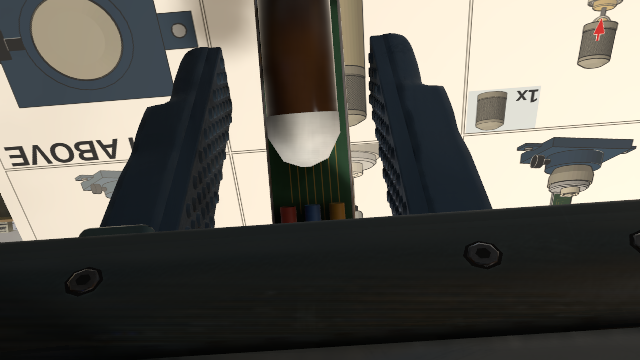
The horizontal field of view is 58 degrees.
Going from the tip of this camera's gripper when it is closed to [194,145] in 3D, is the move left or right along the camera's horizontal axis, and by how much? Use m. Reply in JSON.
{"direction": "left", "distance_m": 0.020}

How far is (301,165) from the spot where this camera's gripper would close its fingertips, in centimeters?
2.7

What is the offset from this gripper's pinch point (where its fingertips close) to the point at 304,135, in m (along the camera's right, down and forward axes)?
(0.002, 0.017, -0.001)

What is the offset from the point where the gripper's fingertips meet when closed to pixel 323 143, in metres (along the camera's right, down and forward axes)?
(0.007, 0.019, 0.003)

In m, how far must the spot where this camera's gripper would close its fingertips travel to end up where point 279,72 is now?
0.005

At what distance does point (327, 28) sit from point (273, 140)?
0.035m

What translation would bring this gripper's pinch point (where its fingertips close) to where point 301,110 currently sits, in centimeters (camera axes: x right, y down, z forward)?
(0.1, 1.1, -0.1)

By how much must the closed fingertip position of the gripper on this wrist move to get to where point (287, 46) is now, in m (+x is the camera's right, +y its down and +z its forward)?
(-0.003, -0.007, -0.002)

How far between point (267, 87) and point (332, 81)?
19 millimetres

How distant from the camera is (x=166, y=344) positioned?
0.065 meters

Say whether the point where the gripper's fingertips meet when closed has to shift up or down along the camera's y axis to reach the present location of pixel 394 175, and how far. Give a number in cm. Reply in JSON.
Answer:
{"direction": "down", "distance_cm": 2.9}

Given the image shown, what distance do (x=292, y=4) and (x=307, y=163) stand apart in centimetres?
4.4

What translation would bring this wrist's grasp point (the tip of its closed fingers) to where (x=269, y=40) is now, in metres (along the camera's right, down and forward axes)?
(-0.008, -0.009, 0.001)

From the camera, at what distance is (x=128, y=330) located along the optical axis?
0.219 ft

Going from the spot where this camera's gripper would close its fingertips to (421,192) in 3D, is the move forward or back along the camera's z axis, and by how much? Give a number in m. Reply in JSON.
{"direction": "back", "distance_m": 0.058}

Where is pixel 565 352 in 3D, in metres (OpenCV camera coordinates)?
(0.026, 0.018, 0.060)

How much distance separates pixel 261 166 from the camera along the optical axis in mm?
342

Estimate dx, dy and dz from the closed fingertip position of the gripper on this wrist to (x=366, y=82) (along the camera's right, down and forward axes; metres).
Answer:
(0.031, -0.023, 0.152)

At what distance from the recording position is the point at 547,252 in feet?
0.236

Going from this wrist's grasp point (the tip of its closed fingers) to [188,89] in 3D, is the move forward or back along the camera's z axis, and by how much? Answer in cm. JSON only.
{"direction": "back", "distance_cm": 2.4}
